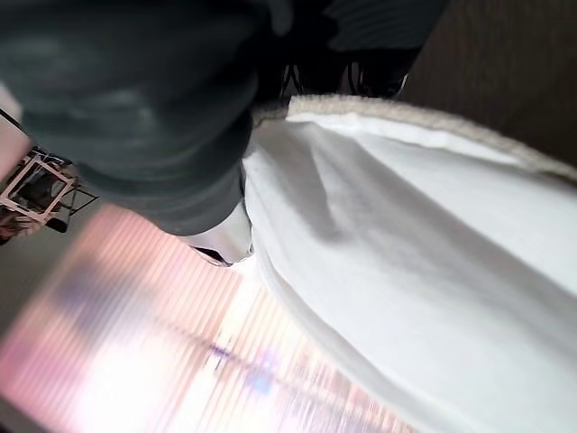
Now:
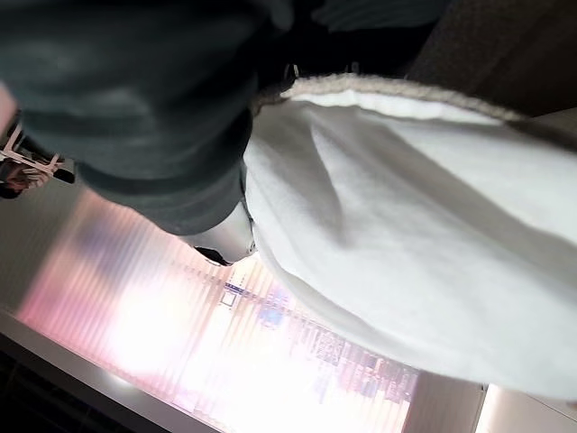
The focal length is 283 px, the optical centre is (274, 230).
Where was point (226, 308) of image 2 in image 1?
[210, 373]
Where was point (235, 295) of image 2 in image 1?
[220, 358]
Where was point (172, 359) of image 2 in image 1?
out of view
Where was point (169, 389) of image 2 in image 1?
out of view
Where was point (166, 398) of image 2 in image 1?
out of view
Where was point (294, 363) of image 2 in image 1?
out of view
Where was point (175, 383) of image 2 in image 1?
out of view
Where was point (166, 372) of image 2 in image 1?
out of view
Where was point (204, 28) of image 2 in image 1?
on the gripper
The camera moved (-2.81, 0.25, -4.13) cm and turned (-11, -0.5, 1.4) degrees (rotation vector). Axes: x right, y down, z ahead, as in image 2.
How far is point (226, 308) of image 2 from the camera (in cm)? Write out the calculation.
Same point in image 1: (210, 373)
Lens distortion: small
Without the rotation = (210, 373) rotated by (11, 0.5, -1.4) degrees = (220, 311)
Shift in x = 220 - 226 = -6 px, too small to triangulate
Depth by eye ~ 159.2 cm
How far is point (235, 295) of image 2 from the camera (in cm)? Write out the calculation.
Same point in image 1: (220, 358)
Lens distortion: small
Without the rotation = (220, 358) rotated by (11, 0.5, -1.4) degrees = (228, 298)
Shift in x = 228 - 235 = -7 px, too small to triangulate
Depth by eye ~ 160.8 cm
